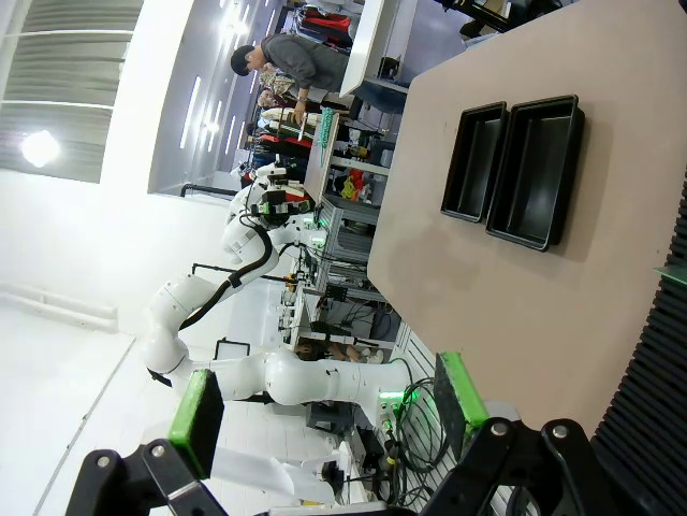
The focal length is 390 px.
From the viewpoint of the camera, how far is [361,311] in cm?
334.4

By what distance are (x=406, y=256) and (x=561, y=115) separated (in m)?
0.504

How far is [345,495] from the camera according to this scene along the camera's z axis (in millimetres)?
1132

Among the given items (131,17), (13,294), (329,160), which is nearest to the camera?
(329,160)

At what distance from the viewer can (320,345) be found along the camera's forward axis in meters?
3.030

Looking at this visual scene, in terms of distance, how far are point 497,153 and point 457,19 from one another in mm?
2930

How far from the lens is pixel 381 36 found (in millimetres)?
1762

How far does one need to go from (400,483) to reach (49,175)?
4443 mm

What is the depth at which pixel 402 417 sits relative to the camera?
3.209 ft

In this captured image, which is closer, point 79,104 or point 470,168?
point 470,168

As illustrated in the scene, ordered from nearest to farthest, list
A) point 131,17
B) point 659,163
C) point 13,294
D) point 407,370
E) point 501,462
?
1. point 501,462
2. point 659,163
3. point 407,370
4. point 131,17
5. point 13,294

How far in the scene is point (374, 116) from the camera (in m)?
4.526

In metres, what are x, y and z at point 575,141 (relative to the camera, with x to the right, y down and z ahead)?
(0.271, -0.147, 0.384)

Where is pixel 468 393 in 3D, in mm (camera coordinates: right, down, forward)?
(39, 40, 112)

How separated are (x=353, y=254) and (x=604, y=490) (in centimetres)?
270.3

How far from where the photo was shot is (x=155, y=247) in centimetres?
388.1

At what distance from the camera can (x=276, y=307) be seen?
2.819 metres

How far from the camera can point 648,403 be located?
0.785 feet

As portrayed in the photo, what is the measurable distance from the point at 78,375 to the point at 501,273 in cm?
397.8

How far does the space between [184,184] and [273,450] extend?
362.5 cm

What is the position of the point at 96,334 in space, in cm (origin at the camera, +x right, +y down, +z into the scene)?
(-285.9, 78.6, 381.2)

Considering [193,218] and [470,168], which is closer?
[470,168]
